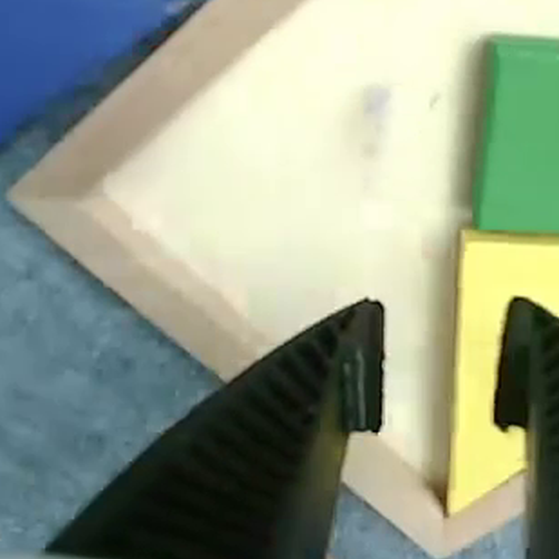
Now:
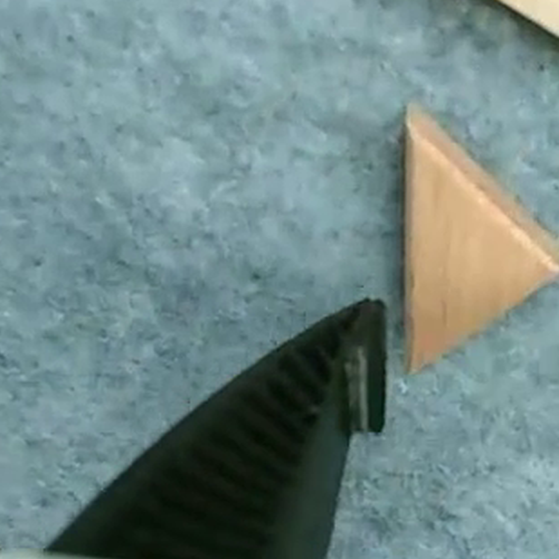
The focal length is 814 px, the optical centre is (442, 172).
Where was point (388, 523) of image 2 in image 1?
out of view
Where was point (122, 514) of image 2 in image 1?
on the gripper
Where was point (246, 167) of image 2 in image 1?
hidden
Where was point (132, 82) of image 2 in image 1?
hidden
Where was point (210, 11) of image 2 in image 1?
hidden
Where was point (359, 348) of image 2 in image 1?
on the gripper
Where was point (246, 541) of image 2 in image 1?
on the gripper
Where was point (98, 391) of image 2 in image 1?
out of view
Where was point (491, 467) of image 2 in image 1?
out of view
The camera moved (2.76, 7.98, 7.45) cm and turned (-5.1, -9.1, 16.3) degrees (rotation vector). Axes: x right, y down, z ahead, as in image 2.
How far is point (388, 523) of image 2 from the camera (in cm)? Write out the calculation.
In image 1: out of view, so can't triangulate
Estimated depth ~ 16.6 cm
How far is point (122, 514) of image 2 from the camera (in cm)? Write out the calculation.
In image 1: it moves with the camera, so can't triangulate
Estimated depth ~ 8.1 cm
